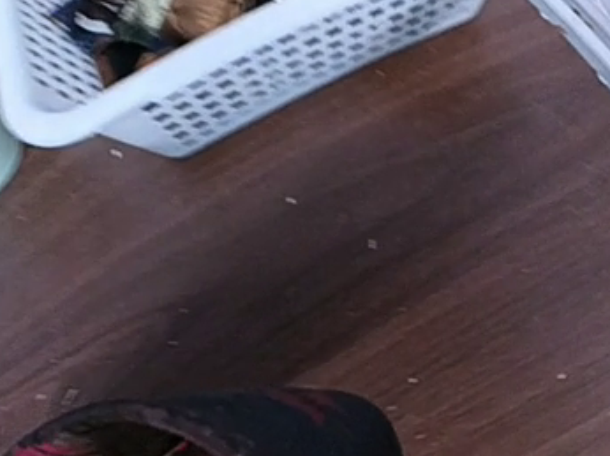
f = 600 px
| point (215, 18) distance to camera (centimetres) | 32 |
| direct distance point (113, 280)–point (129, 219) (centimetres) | 3 |
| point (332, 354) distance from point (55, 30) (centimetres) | 22 |
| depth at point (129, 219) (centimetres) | 32 |
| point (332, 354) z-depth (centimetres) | 27 |
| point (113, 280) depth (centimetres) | 31 |
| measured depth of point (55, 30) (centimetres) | 29 |
